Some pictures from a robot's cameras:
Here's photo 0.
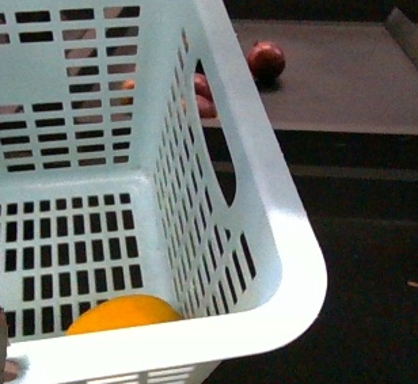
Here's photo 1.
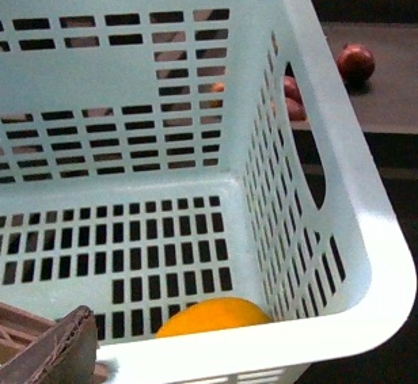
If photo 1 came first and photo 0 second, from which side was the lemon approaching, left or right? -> Right
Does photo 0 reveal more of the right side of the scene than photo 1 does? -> Yes
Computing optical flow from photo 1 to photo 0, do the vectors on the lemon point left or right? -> Left
